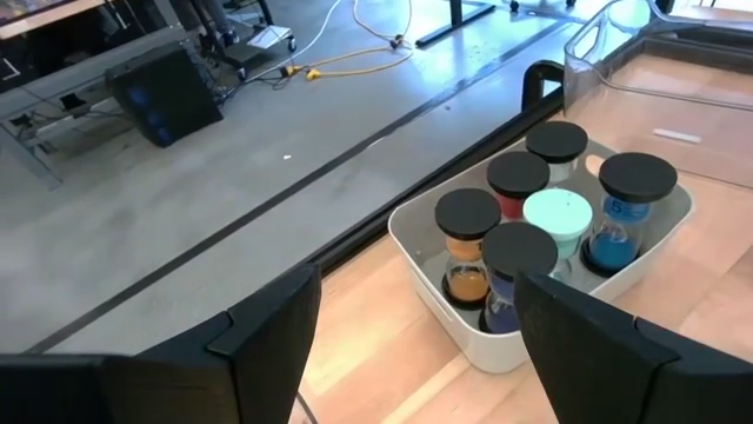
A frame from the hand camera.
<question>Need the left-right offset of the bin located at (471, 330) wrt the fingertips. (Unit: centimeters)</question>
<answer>From here, 4.6 cm to the right.</answer>
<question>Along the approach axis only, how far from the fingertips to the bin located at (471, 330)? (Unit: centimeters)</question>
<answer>10.0 cm ahead.</answer>
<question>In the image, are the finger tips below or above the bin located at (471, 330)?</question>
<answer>The finger tips appear above the bin located at (471, 330) in the image.</answer>
